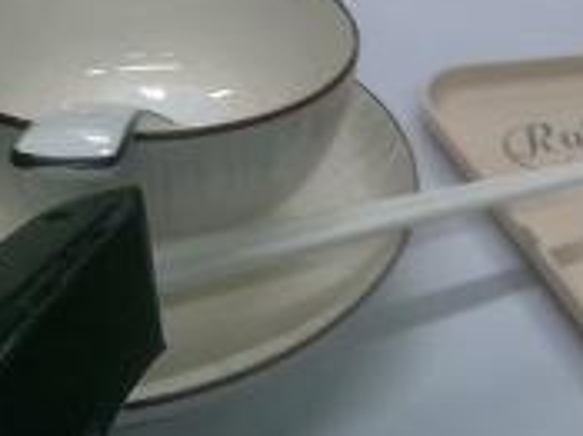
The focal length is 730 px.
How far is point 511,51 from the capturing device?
36.2 centimetres

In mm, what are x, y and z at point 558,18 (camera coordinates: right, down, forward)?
(156, -117, 399)

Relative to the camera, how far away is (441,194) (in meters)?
0.210

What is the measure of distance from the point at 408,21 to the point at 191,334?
0.235 metres

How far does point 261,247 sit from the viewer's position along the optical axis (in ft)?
0.632

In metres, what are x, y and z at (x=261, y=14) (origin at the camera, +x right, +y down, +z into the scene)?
(-0.009, -0.067, 0.241)

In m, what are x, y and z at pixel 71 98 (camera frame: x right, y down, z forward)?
(-0.068, -0.039, 0.245)

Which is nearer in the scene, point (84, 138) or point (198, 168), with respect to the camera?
point (84, 138)

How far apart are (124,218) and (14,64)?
0.555 ft

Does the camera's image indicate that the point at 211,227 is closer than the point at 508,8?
Yes

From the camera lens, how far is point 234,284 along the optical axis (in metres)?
0.218

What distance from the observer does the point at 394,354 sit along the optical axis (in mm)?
213

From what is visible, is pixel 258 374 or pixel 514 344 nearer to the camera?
pixel 258 374

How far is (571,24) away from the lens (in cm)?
39.3

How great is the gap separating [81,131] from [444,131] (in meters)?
0.171

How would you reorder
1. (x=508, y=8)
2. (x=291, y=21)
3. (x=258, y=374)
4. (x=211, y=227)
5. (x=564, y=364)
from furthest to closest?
(x=508, y=8)
(x=291, y=21)
(x=564, y=364)
(x=211, y=227)
(x=258, y=374)

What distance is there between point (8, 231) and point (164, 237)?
0.072 meters

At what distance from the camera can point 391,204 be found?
207mm

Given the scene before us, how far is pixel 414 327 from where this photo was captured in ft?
0.726

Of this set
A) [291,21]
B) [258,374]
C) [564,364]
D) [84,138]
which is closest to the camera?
[84,138]

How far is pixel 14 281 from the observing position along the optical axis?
7.4cm
